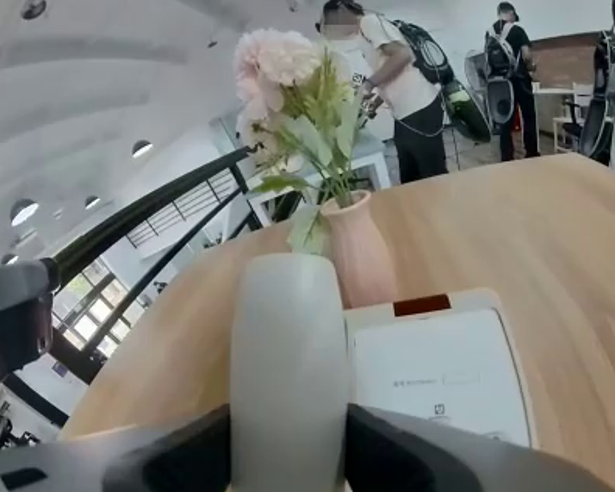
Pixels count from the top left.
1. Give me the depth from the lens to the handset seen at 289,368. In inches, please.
3.2 in
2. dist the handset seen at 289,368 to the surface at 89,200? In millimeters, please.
8353 mm
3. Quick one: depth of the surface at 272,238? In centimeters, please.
59.5 cm
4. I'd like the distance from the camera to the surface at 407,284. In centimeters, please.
28.0 cm
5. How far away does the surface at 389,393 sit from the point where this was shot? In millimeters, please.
118 mm
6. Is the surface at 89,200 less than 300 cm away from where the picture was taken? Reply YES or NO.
NO
